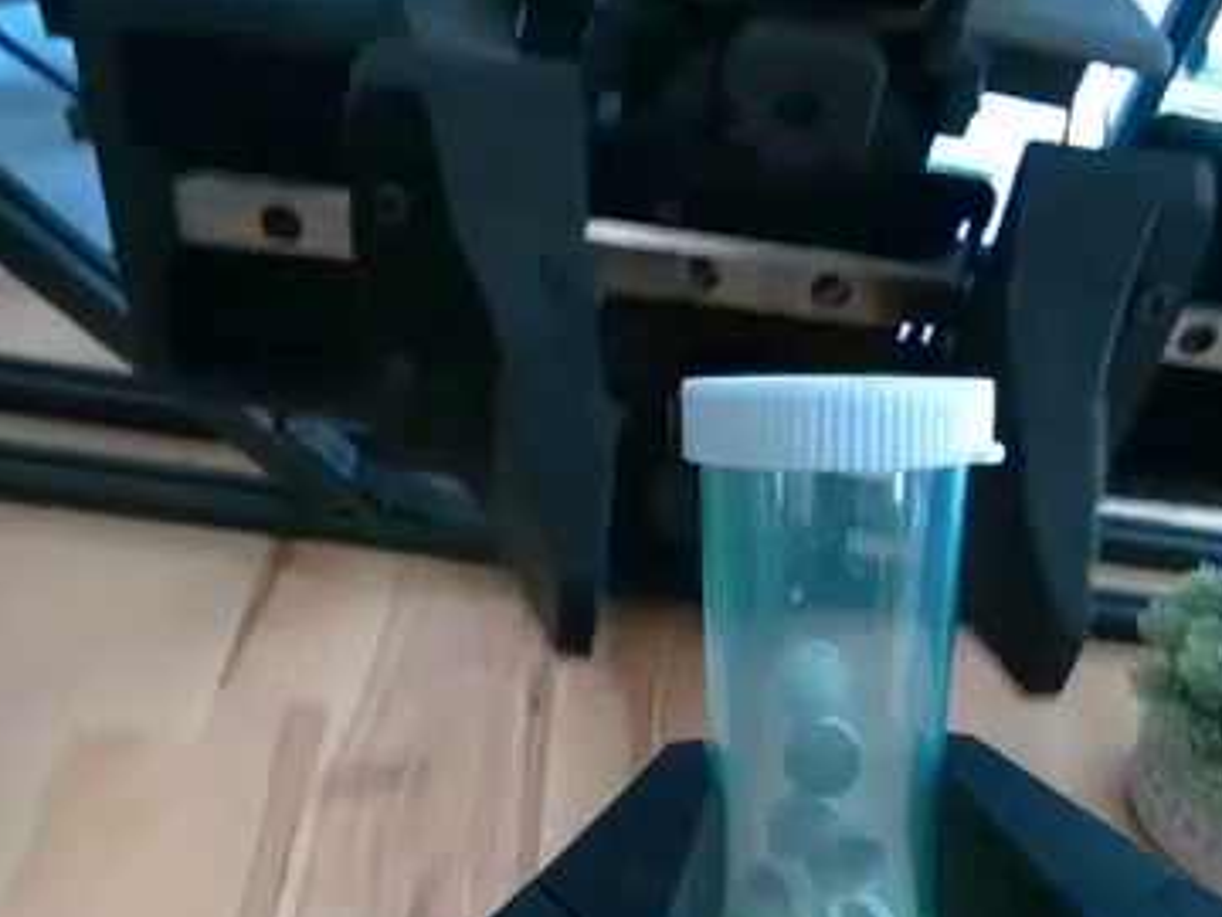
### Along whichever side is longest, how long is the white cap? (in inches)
1.0 in

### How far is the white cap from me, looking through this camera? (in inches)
3.5 in

